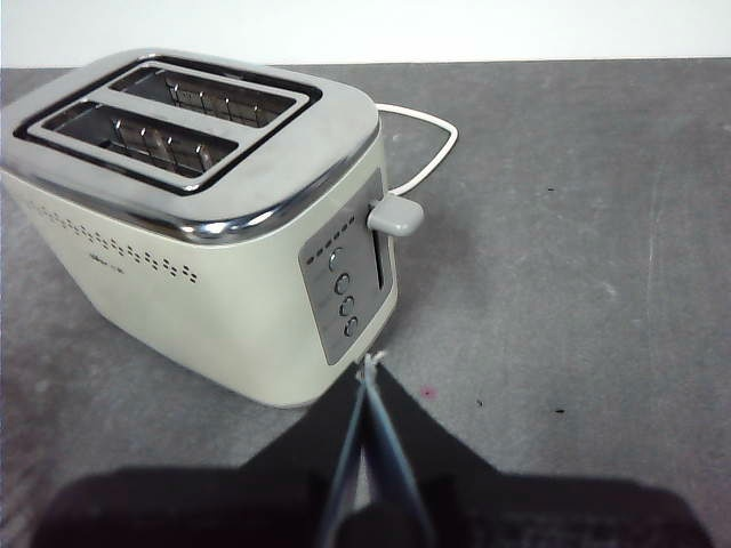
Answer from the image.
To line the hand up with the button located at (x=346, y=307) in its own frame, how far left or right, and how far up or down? left: 17 mm, then down: 66 mm
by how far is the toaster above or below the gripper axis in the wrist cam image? up: 18 mm
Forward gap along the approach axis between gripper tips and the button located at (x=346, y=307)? roughly 179 mm
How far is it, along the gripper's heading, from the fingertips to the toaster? roughly 132 mm
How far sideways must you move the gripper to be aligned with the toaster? left: 80 mm
